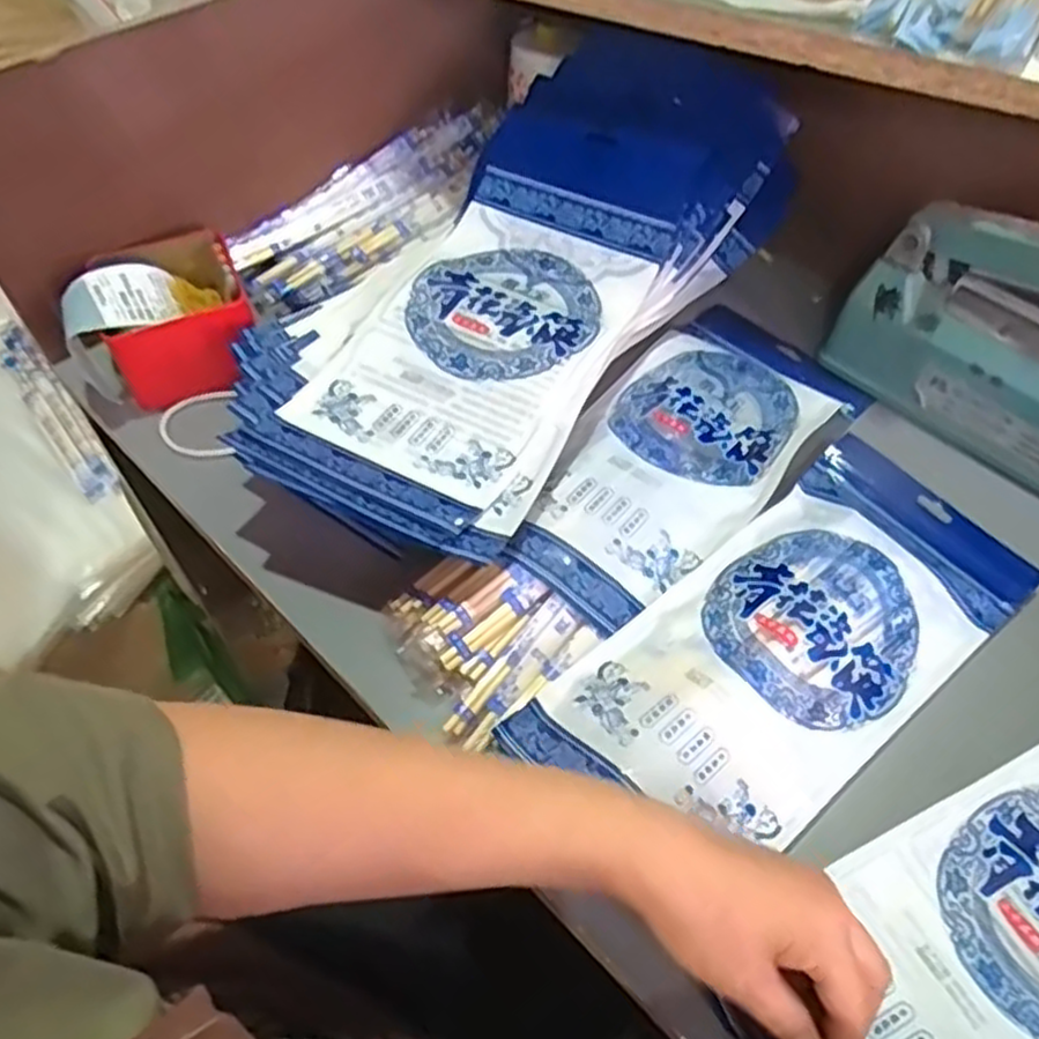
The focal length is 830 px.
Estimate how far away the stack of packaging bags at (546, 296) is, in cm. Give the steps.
Endpoints: (706, 54), (319, 506)
True size ~ 38.6 cm
Apparent size = sqrt((706 - 319)**2 + (506 - 54)**2) = 595 px
Depth = focal length * true size / apparent size = 830 * 38.6 / 595 = 53.8 cm
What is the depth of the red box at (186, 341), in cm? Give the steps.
Endpoints: (150, 240), (200, 394)
True size ~ 11.6 cm
Apparent size = sqrt((200 - 150)**2 + (394 - 240)**2) = 162 px
Depth = focal length * true size / apparent size = 830 * 11.6 / 162 = 59.4 cm
